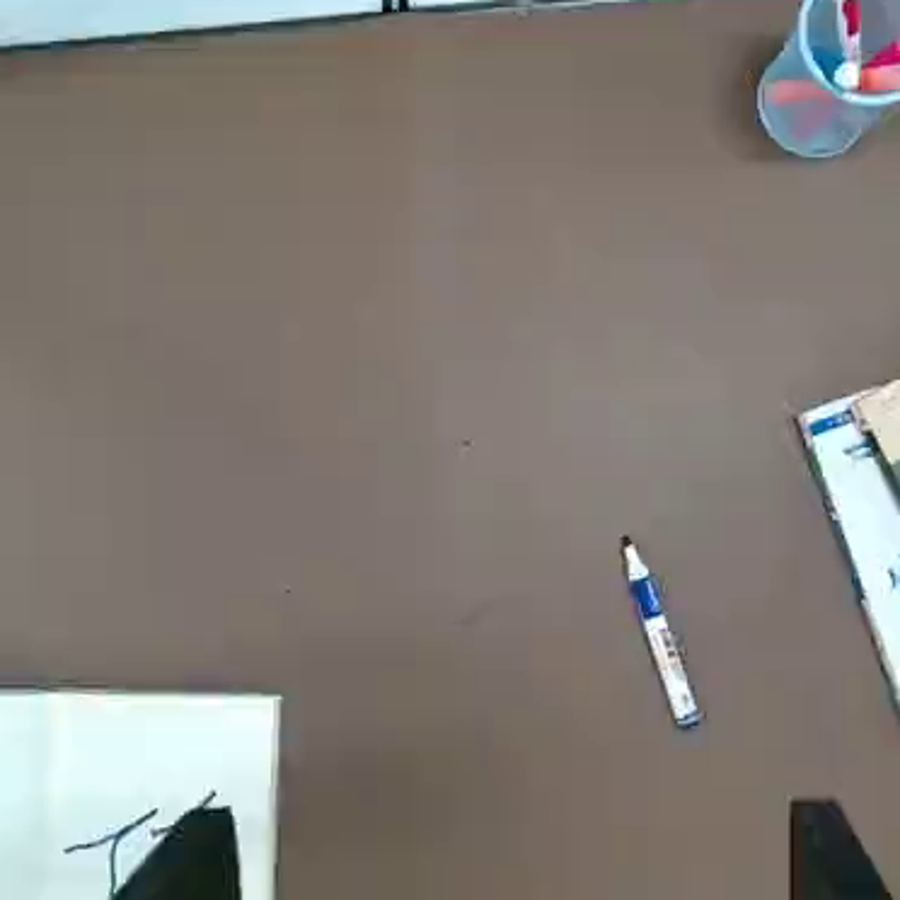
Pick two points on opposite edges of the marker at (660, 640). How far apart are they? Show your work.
Real size ≈ 13.6 cm
Edges: (624, 538), (692, 727)
Size in pixels = √((692 − 624)² + (727 − 538)²) = 201 px
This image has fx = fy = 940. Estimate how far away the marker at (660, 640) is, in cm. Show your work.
Depth = focal length × real size / size in pixels = 940 × 13.6 / 201 = 63.6 cm
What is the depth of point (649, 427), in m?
0.652
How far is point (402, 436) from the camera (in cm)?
64.1
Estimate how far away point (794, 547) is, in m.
0.655
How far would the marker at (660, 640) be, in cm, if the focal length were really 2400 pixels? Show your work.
Depth = focal length × real size / size in pixels = 2400 × 13.6 / 201 = 162.4 cm
